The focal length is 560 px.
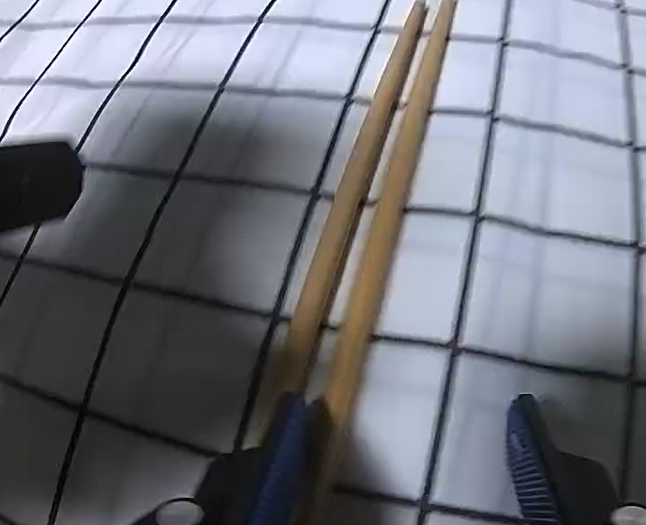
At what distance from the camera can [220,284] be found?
0.506 feet

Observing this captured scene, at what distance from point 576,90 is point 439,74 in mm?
48

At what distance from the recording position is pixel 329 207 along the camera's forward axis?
16.0cm

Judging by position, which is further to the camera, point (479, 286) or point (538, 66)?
point (538, 66)

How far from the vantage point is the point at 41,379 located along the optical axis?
14.9 cm

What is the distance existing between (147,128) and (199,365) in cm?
9.3

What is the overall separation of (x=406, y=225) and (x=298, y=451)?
0.245 ft

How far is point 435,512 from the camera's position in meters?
0.116

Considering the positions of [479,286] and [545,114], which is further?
[545,114]

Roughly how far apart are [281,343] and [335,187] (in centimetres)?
5.0

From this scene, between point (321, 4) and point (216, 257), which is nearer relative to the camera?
point (216, 257)

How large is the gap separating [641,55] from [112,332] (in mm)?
207

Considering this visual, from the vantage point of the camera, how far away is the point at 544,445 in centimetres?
9.3

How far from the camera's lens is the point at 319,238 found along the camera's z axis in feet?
0.509

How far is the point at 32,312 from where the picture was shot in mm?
161

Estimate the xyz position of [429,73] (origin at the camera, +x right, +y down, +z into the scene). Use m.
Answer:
(0.035, -0.064, 0.179)

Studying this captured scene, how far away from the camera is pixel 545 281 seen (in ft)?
0.457

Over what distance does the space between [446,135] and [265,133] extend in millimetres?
58

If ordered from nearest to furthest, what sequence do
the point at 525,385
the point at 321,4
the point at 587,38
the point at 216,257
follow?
the point at 525,385
the point at 216,257
the point at 587,38
the point at 321,4

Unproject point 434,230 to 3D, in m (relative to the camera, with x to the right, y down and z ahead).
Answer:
(0.031, -0.009, 0.151)

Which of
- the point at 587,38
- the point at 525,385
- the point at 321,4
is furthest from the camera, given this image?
the point at 321,4

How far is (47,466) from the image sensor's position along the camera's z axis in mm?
136

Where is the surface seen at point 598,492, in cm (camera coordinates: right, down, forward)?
(4.5, 3.8, 7.8)
